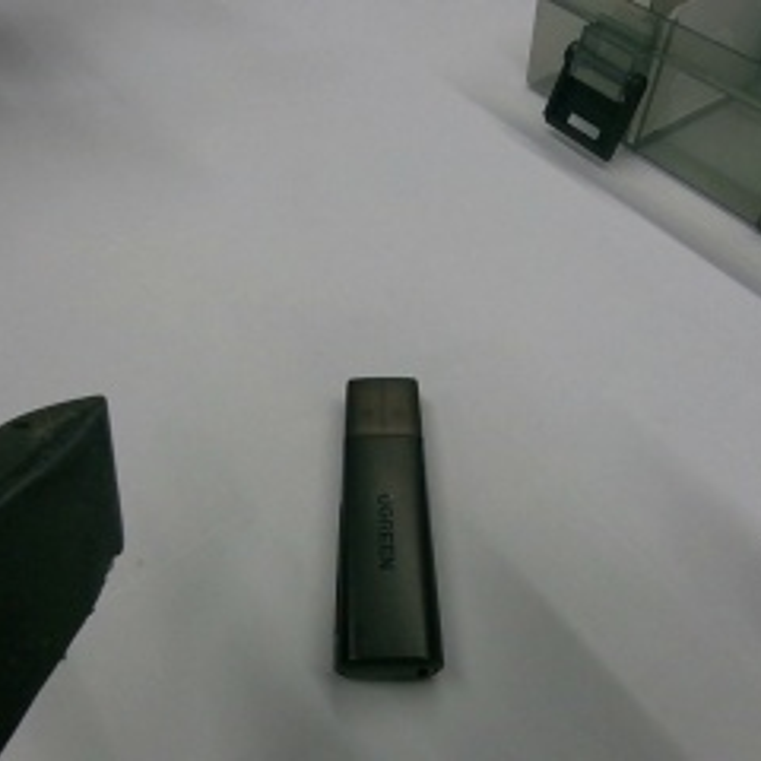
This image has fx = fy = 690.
Width of the black USB stick please. -> I'd estimate 1.7 centimeters.
What's the range from the camera to the black USB stick? -> The camera is 11.7 centimeters from the black USB stick.
